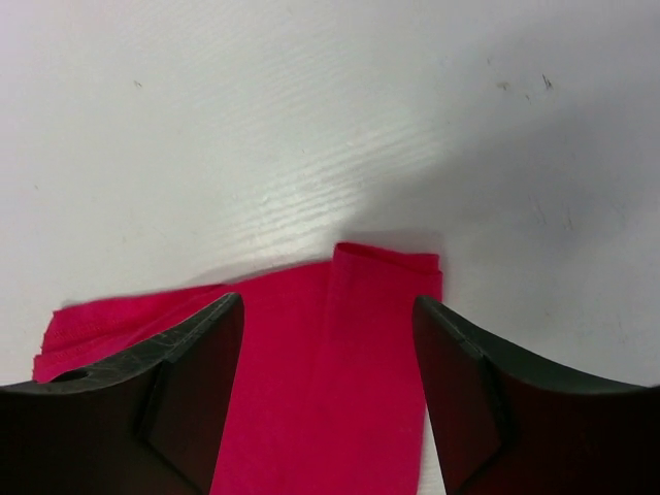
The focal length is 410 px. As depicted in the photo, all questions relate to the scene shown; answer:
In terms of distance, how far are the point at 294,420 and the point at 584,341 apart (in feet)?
0.494

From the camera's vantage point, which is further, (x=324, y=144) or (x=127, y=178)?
(x=127, y=178)

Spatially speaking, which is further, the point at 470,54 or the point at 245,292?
the point at 245,292

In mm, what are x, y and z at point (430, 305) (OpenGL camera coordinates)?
(32, -19, -126)

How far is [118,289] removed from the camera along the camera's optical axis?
24.7cm

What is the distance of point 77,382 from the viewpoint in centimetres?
6.9

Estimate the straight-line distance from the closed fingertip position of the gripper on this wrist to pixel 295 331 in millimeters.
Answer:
70

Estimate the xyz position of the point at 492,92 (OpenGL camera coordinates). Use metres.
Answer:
(0.068, 0.064, -0.167)

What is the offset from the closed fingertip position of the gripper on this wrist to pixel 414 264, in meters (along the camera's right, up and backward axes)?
(0.043, 0.010, -0.042)

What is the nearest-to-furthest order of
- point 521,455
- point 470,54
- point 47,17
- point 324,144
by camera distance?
point 521,455 < point 470,54 < point 324,144 < point 47,17

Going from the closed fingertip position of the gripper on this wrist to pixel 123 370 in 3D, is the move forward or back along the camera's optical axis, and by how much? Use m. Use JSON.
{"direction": "back", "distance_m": 0.071}

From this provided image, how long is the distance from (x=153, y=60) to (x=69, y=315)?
16.9 centimetres

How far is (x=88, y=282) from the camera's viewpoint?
0.826 ft

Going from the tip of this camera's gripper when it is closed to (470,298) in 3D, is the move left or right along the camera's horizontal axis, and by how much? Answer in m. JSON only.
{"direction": "right", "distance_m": 0.069}

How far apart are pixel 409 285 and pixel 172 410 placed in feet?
0.425

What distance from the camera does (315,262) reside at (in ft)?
0.678

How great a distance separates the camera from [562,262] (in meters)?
0.174

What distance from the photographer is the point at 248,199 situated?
209 mm

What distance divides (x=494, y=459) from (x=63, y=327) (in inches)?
11.00

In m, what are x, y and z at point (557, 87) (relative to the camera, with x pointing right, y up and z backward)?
(0.092, 0.063, -0.160)

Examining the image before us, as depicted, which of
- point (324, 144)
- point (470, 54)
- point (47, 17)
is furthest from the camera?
point (47, 17)

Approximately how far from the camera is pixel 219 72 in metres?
0.197

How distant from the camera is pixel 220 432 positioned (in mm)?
122

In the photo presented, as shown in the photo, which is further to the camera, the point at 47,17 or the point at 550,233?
the point at 47,17

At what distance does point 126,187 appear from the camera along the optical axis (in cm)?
22.7

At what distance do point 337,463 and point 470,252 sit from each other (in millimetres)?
139

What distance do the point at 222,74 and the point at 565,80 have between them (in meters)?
0.151
